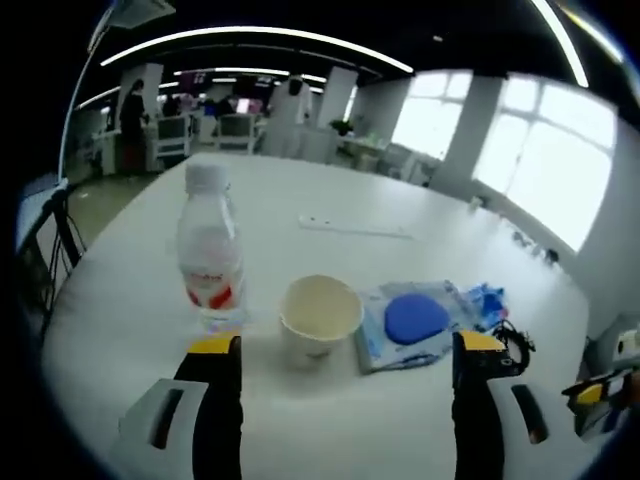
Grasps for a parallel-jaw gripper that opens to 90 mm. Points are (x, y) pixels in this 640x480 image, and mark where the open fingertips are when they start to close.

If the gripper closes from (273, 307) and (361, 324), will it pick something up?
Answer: Yes

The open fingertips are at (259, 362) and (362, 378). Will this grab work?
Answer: No

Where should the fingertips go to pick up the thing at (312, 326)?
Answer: [[271, 307], [364, 337]]

